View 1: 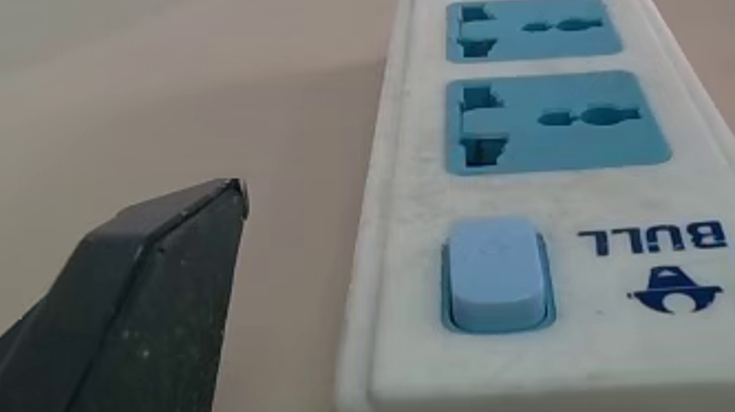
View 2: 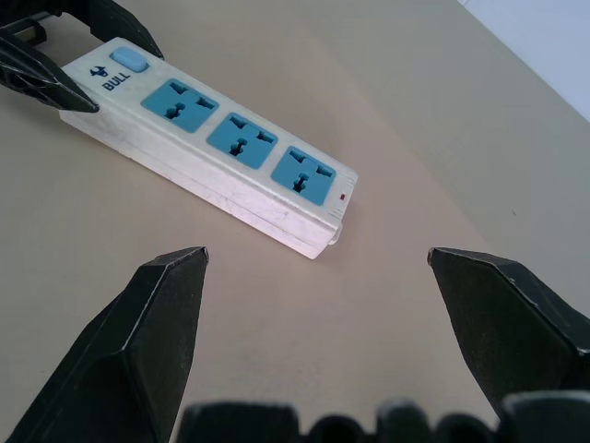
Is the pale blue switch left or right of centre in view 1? right
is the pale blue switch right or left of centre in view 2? left
